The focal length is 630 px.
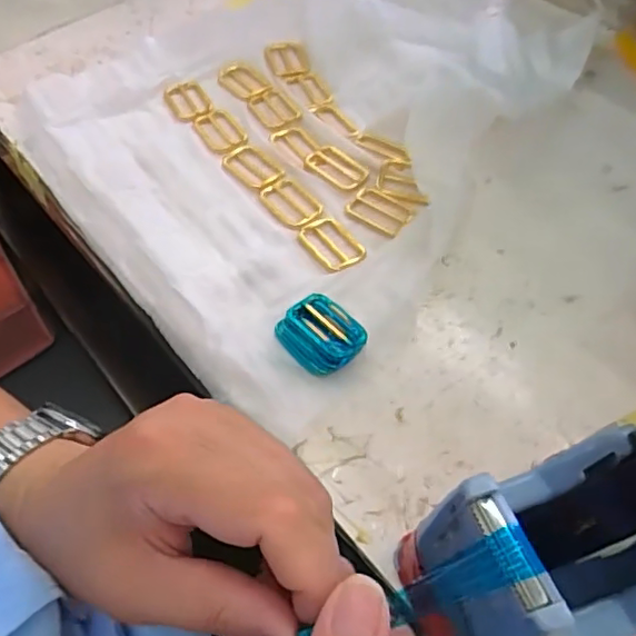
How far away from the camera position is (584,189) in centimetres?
46.7

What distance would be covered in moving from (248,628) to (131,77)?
0.452 metres

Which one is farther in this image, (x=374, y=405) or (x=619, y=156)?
(x=619, y=156)

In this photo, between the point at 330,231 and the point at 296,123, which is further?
the point at 296,123

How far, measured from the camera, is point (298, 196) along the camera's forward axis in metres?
0.455

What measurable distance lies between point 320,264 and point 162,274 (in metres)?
0.102

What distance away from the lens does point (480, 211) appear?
444 mm

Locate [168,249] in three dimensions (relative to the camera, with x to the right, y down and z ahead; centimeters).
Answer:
(-9.9, -4.5, 41.1)

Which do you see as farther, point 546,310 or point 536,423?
point 546,310

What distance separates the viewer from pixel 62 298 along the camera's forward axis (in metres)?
1.170

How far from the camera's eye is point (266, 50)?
556 millimetres

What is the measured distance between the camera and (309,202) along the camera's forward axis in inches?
17.66

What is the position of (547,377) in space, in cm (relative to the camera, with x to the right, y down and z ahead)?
(12.9, 3.4, 37.5)

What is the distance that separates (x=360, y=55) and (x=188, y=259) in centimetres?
25.5

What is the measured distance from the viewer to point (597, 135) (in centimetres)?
50.0

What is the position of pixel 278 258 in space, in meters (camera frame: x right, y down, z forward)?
(-0.027, -0.039, 0.420)

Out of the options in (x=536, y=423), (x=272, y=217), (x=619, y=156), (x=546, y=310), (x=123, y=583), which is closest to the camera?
(x=123, y=583)

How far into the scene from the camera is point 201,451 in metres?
0.217

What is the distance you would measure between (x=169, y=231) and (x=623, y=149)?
1.101 feet

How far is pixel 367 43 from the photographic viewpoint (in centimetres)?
54.6

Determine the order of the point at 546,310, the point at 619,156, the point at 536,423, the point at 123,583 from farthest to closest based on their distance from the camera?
1. the point at 619,156
2. the point at 546,310
3. the point at 536,423
4. the point at 123,583

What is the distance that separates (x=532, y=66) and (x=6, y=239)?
37.18 inches

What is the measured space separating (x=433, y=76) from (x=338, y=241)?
137mm
